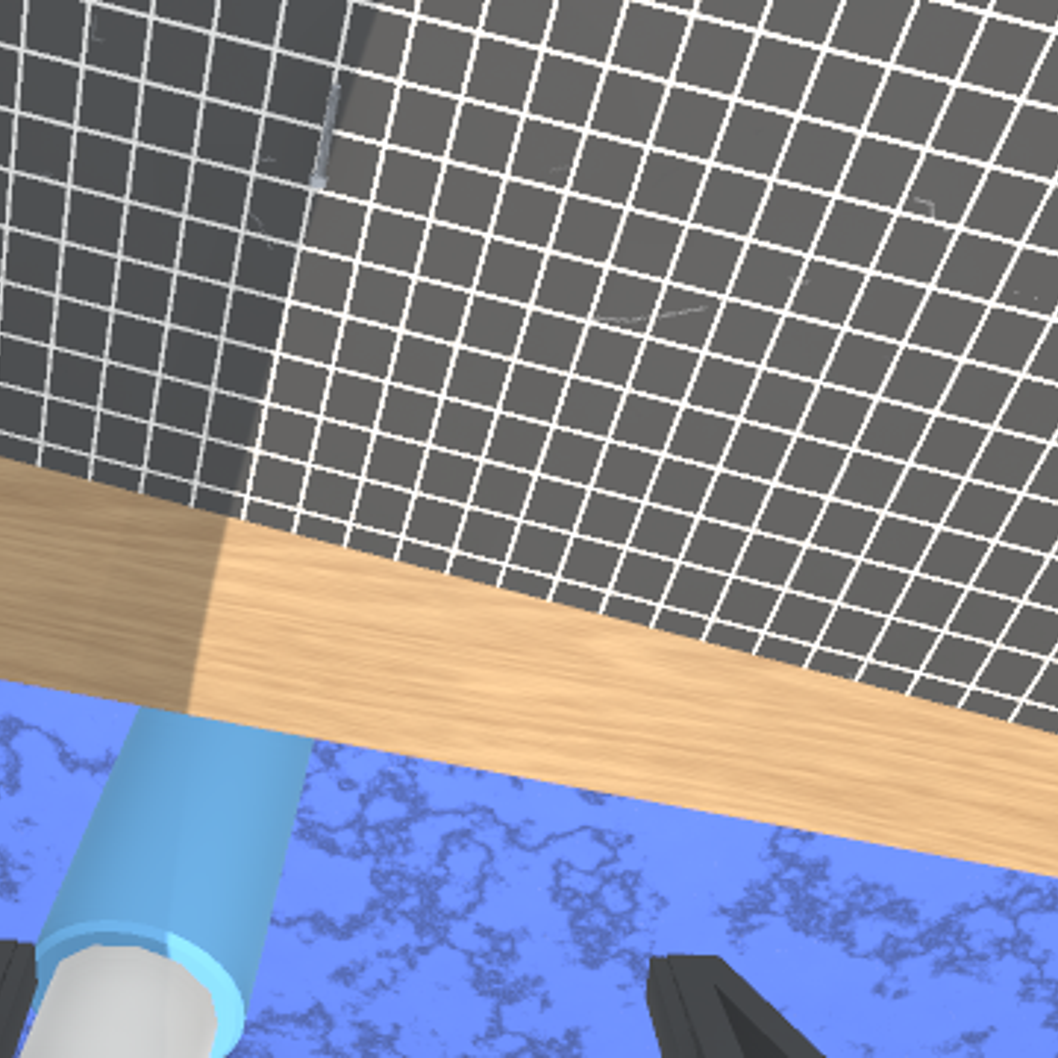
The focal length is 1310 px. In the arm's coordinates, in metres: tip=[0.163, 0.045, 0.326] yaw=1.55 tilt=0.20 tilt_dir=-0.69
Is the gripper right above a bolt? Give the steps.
Bolt: pixel (327, 136)
Where the gripper would land: (493, 105)
Gap right in the image ≈ -0.044 m
Gap up in the image ≈ -0.009 m
Image right, in the arm's axes = (cos(yaw), sin(yaw)) = (cos(1.55), sin(1.55)) = (0.021, 1.000)
Image up, in the arm's axes = (-sin(yaw), cos(yaw)) = (-1.000, 0.021)
Move = gap right · image right + gap up · image up = -0.044 · (0.021, 1.000) + (-0.009) · (-1.000, 0.021) = (0.008, -0.044) m
Goal = tip + move = (0.163, 0.045) + (0.008, -0.044) = (0.171, 0.001) m
Length of the move = √(0.008² + (-0.044)²) = 0.045 m
Lined up (within 0.02 m)? 0.045 ≥ 0.02, so no
